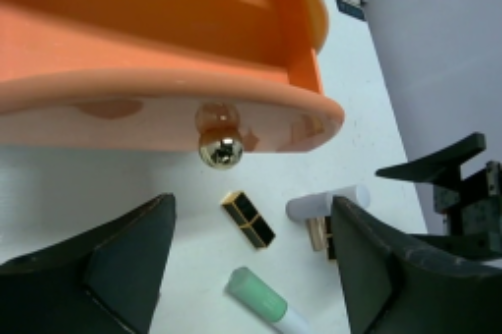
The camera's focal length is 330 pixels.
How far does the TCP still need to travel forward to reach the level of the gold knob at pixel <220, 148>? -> approx. 2.6 cm
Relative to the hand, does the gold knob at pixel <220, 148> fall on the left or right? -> left
